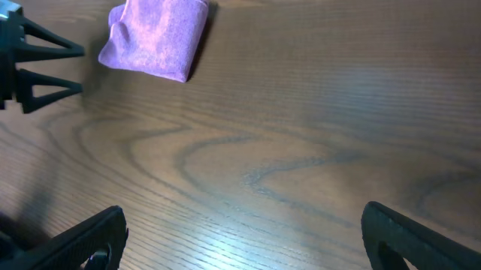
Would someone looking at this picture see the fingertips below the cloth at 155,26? Yes.
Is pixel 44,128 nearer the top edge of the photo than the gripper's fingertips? Yes.
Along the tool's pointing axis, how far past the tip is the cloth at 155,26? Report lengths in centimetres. About 28.4 centimetres along the axis.
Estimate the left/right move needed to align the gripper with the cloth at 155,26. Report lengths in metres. I'd say 0.113 metres left.
